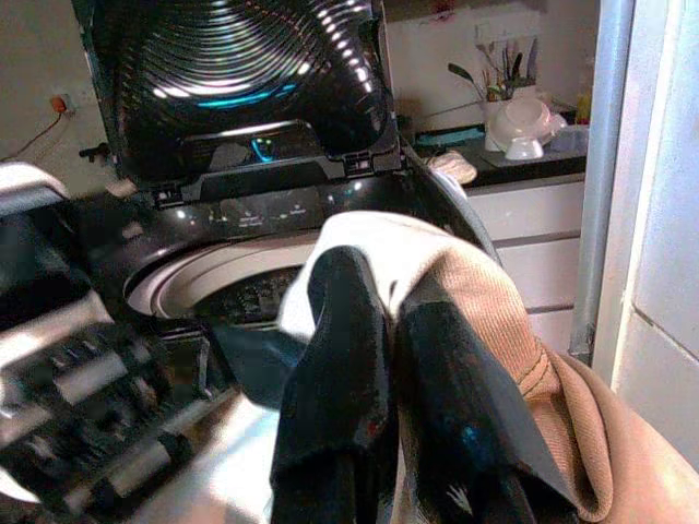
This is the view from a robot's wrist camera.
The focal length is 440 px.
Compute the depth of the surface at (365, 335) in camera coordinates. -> Somewhere near 7 cm.
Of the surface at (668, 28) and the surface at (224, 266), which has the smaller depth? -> The surface at (668, 28), it seems.
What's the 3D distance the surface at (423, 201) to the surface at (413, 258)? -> About 54 cm.
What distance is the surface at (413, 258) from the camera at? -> The depth is 9 cm.
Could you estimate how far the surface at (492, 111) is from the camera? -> It's 112 cm away.
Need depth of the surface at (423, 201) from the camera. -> It's roughly 61 cm from the lens.
